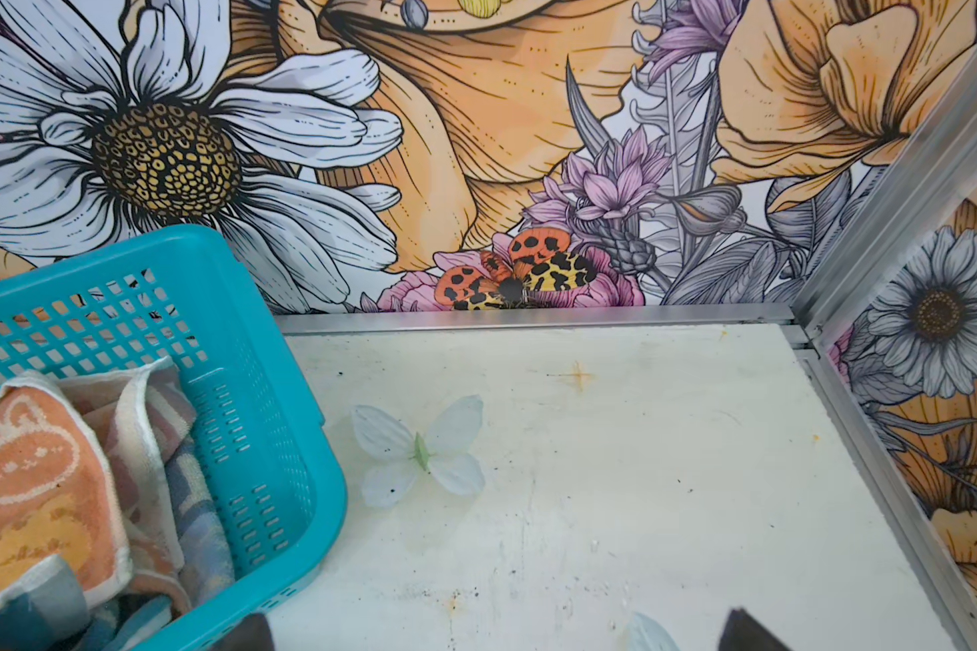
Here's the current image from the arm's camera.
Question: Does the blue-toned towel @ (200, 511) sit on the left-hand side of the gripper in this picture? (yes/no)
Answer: yes

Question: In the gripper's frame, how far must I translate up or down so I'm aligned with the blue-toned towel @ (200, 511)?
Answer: down: 12.3 cm

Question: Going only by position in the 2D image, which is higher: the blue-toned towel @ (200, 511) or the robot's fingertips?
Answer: the blue-toned towel @ (200, 511)

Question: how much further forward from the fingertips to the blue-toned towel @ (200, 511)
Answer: 17.4 cm

